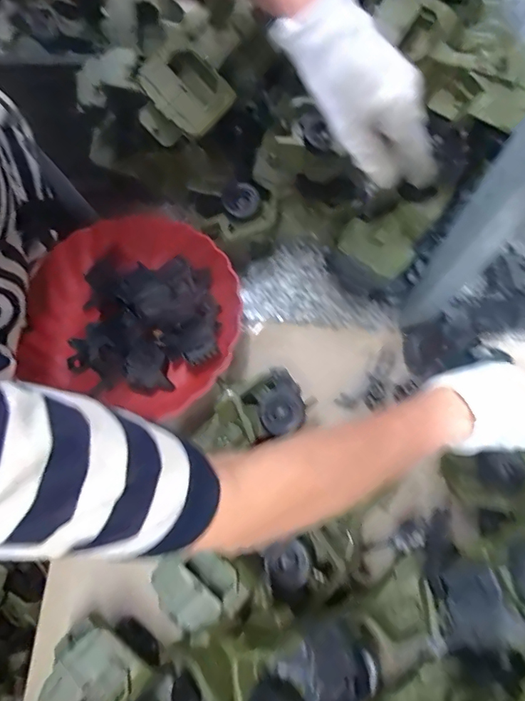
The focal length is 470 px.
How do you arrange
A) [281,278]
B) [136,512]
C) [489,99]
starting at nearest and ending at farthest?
[136,512] → [489,99] → [281,278]

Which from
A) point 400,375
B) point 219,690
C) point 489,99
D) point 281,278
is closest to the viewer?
point 219,690

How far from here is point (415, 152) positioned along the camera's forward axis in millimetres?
379

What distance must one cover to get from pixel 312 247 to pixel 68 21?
2.728ft

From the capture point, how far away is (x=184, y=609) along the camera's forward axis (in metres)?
0.42

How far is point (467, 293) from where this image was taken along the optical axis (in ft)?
1.88

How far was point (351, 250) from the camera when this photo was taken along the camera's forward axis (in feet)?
1.68

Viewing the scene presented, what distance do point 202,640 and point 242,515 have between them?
0.18m

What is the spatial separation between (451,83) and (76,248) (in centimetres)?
43.6

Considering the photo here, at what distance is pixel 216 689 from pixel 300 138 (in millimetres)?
490

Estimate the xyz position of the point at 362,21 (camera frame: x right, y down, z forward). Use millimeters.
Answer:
(72, -236, 330)

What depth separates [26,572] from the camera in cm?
88.8

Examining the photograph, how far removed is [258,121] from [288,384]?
29.6 cm

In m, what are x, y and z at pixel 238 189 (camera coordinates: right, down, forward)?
(-0.026, -0.180, 0.527)

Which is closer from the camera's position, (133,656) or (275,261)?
(133,656)

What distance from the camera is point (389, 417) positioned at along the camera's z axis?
1.252 ft

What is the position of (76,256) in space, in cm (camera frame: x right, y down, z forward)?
(-21.6, -11.1, 55.9)

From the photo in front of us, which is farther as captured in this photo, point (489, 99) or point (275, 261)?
point (275, 261)

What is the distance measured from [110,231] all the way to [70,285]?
0.08 m

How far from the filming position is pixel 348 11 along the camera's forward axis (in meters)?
0.33

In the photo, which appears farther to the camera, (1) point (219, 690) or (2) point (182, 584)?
(2) point (182, 584)

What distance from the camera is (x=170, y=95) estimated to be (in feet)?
1.44

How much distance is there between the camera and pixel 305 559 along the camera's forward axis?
425mm
